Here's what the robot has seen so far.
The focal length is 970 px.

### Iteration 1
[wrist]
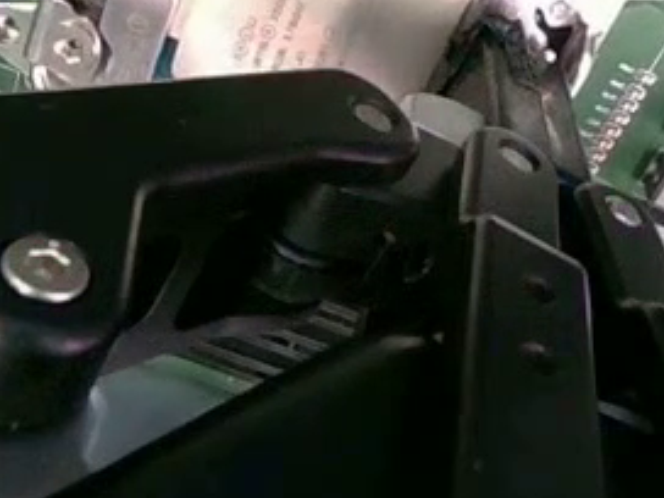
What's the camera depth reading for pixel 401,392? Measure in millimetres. 86 mm

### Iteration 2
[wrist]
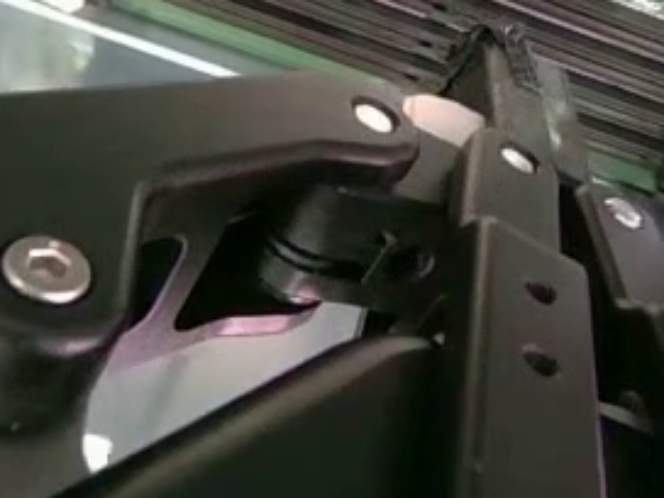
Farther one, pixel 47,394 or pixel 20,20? pixel 20,20
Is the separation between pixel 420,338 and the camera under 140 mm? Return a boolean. true
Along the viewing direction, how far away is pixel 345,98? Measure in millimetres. 116 mm

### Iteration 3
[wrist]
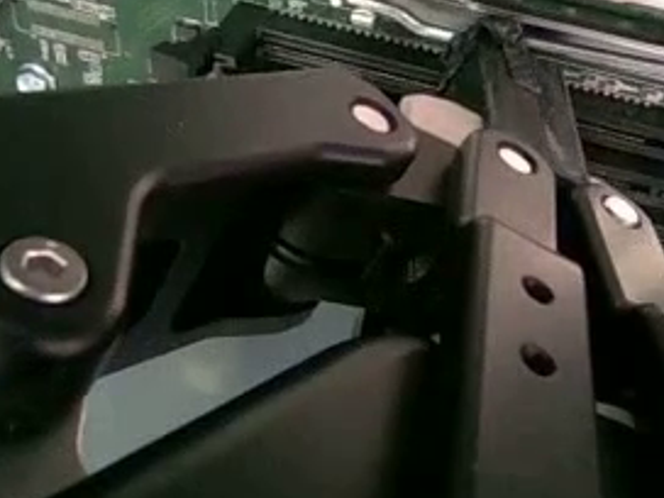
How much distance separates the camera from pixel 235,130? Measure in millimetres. 101 mm

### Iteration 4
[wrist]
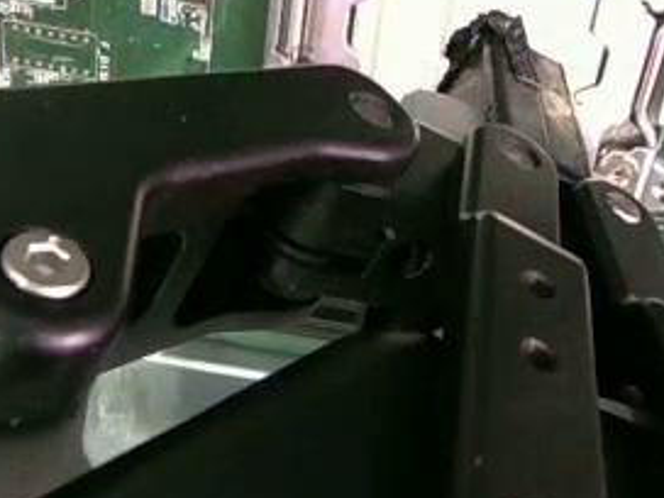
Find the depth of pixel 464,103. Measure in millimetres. 149 mm
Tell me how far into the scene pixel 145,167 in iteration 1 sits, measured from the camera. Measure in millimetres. 91 mm
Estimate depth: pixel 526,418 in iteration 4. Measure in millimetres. 76 mm
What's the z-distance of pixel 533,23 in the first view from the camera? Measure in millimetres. 147 mm
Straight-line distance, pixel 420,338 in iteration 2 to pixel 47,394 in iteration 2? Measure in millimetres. 35 mm
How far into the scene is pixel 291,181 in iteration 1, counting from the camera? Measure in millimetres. 106 mm
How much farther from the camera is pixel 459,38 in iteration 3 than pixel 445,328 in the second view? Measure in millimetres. 60 mm
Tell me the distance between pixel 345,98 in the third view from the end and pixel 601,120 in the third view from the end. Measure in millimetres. 122 mm
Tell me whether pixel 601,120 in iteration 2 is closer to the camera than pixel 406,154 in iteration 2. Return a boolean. false
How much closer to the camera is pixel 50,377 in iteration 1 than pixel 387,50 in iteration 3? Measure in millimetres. 85 mm
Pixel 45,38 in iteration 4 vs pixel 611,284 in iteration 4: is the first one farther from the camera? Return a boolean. true
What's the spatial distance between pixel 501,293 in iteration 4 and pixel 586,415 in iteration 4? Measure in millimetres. 15 mm
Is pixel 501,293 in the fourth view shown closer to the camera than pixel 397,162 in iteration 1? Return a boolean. true
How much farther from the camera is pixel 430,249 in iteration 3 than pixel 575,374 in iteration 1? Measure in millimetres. 30 mm
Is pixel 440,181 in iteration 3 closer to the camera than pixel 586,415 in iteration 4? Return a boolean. false
